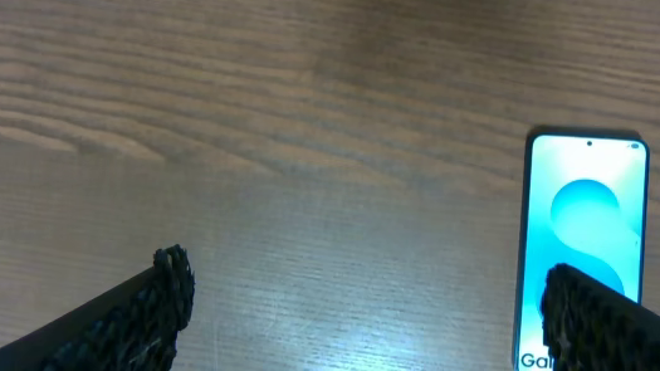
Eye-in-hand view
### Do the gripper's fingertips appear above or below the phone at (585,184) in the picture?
below

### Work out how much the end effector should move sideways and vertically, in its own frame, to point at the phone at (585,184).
139 millimetres right, then 63 millimetres down

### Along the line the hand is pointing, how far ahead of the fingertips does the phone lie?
150 millimetres

